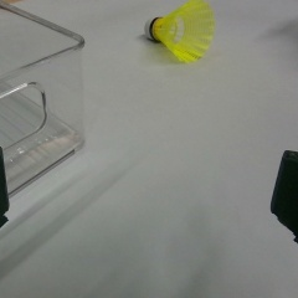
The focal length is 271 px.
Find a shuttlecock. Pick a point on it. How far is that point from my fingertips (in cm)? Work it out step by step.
Where the fingertips would meet: at (137, 166), depth ≈ 11.4 cm
Shuttlecock: at (184, 30), depth ≈ 30.1 cm
Forward = object depth − fingertip depth = 30.1 − 11.4 = 18.7 cm
Right of the fingertips ≈ 6.9 cm
Down from the fingertips ≈ -14.1 cm
Distance = √(forward² + right² + down²) = √(18.7² + 6.9² + (-14.1)²) = 24.4 cm
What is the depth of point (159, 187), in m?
0.18
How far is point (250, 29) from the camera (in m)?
0.38
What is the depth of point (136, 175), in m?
0.18
